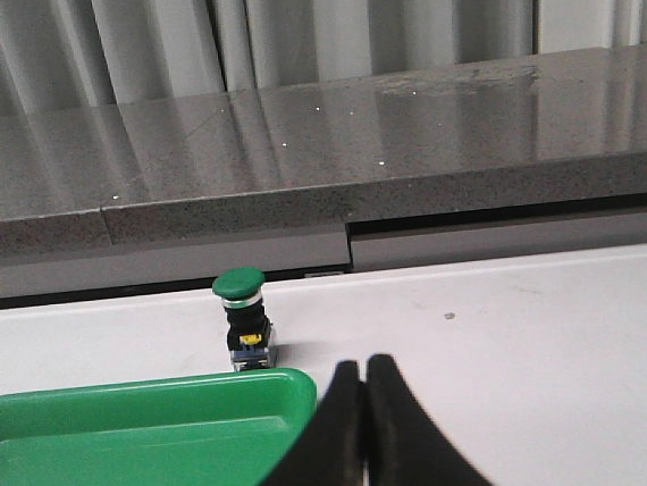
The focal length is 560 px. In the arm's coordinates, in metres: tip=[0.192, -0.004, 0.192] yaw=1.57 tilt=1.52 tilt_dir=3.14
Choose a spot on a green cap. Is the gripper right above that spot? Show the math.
Green cap: at (238, 283)
Spot straight below the gripper: below the picture
Error right in the picture ≈ -0.103 m
Error up in the picture ≈ 0.264 m
Picture right, in the arm's axes = (cos(yaw), sin(yaw)) = (cos(1.57), sin(1.57)) = (0.001, 1.000)
Picture up, in the arm's axes = (-sin(yaw), cos(yaw)) = (-1.000, 0.001)
Move = error right × picture right + error up × picture up = -0.103 × (0.001, 1.000) + 0.264 × (-1.000, 0.001) = (-0.264, -0.103) m
Goal = tip + move = (0.192, -0.004) + (-0.264, -0.103) = (-0.072, -0.107) m
Length of the move = √((-0.264)² + (-0.103)²) = 0.283 m
Lined up (within 0.02 m)? 0.283 ≥ 0.02, so no
